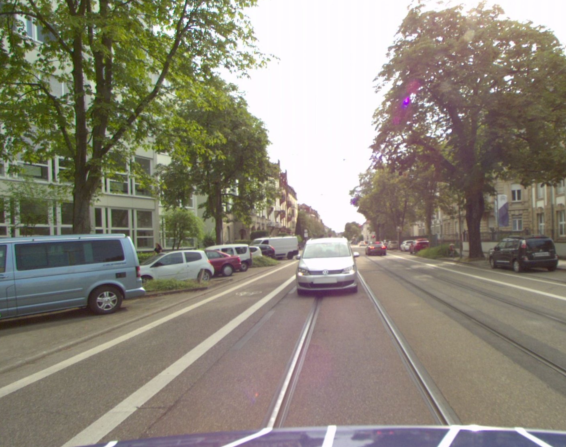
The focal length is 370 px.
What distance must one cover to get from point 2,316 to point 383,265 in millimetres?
18933

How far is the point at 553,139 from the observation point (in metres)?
18.2

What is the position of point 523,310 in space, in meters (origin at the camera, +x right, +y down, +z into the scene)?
(5.44, 1.94, 7.43)

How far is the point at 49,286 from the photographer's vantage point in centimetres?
882

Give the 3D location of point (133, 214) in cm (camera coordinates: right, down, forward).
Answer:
(-986, -50, 2677)

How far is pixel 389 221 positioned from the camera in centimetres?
5944

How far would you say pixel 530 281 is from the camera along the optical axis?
40.7 feet

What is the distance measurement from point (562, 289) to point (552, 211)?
80.3 ft

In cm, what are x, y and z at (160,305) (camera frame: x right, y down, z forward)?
(-341, 238, 1103)

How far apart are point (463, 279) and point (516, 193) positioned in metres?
42.6

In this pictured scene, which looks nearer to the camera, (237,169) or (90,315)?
(90,315)

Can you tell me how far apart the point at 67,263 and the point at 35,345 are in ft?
7.09

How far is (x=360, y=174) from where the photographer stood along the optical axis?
69591 millimetres

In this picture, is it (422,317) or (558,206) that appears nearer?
(422,317)

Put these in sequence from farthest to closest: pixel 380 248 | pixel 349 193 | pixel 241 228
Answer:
pixel 349 193 → pixel 241 228 → pixel 380 248

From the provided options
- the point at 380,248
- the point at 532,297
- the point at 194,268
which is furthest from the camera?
the point at 380,248

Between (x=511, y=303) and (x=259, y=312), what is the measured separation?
6220 millimetres

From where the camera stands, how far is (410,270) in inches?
718

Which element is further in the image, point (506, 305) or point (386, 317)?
point (506, 305)

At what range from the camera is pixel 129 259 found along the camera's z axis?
32.3 feet

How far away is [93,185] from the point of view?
12.5 m

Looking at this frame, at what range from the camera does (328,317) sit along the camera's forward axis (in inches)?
307

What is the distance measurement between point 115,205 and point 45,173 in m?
4.31
